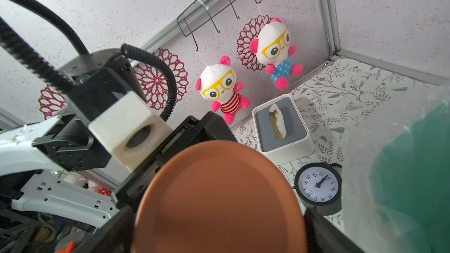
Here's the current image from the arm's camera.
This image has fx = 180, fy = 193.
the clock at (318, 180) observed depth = 363 millimeters
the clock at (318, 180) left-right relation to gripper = right
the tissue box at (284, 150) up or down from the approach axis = down
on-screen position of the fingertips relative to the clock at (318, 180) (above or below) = below
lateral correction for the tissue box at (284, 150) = right: 158 millimeters
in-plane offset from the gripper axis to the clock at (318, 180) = right: 202 millimeters / down: 180 millimeters
